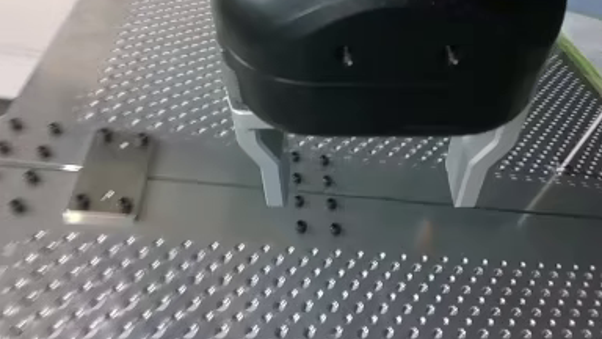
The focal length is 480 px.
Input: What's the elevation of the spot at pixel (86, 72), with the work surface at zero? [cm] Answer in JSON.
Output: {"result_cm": 0.0}
